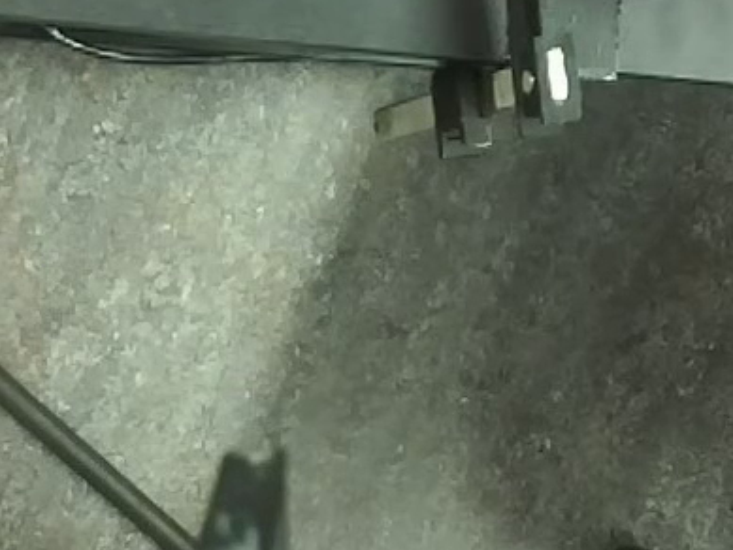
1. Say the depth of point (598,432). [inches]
That's 54.2 inches.
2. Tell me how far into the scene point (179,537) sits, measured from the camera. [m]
1.257 meters, roughly.
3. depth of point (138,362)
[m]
Approximately 1.272 meters.
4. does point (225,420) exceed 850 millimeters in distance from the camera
yes
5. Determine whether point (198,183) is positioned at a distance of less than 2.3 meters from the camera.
yes
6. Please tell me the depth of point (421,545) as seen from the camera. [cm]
The depth is 133.9 centimeters.
